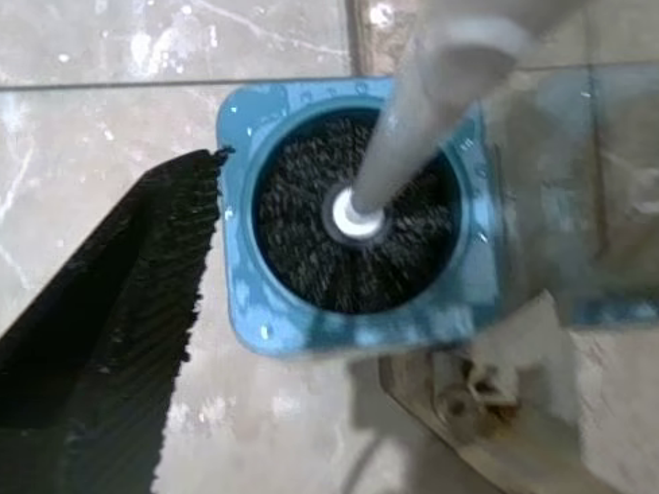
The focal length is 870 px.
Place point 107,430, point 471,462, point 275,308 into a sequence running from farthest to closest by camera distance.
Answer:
point 471,462, point 275,308, point 107,430

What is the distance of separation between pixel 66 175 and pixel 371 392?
20.5 centimetres

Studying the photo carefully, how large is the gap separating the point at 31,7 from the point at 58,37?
2.2 centimetres

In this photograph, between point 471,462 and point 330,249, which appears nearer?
point 330,249

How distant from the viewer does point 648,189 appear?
49.3 cm

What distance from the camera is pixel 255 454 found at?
48.5 centimetres

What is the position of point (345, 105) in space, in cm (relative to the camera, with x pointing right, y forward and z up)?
(0.6, 32.6, 5.3)

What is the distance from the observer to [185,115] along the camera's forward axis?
0.493m

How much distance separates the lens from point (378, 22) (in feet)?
1.525

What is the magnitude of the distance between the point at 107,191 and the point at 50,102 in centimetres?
5.8

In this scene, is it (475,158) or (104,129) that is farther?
(104,129)

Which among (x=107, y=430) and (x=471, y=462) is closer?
(x=107, y=430)

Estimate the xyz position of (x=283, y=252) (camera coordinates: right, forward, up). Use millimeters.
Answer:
(-17, 325, -2)

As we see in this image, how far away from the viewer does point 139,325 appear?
0.315 feet

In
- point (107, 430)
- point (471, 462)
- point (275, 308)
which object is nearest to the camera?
point (107, 430)

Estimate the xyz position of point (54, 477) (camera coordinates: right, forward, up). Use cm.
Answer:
(-2.3, 7.5, -1.9)

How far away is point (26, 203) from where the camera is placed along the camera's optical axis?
0.484 m

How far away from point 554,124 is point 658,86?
0.070 meters

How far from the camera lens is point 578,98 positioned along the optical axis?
496mm

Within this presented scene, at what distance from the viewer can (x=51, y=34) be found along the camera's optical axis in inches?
19.37

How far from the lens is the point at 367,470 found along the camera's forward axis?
490 mm

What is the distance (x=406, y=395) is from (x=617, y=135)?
0.638 ft
